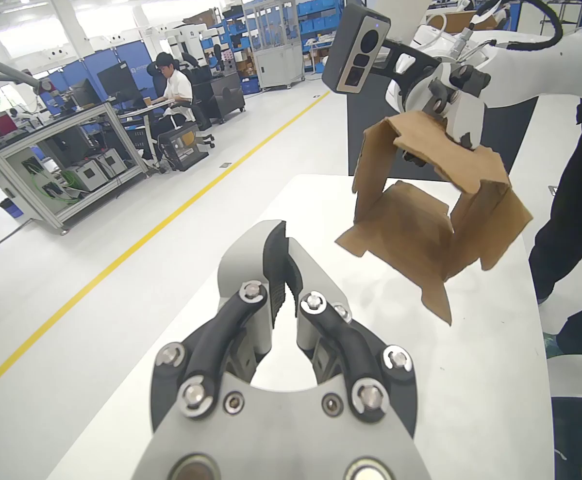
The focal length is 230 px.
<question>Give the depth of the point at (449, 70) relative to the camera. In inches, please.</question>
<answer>Around 7.7 in.</answer>
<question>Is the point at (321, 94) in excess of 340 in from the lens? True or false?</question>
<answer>False</answer>
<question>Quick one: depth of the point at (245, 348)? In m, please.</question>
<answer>Somewhere near 0.083 m.</answer>
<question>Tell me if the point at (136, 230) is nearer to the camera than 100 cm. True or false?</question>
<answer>False</answer>
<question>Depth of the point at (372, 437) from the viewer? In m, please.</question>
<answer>Roughly 0.056 m from the viewpoint.</answer>
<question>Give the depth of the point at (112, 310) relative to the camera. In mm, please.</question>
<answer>1373 mm.</answer>
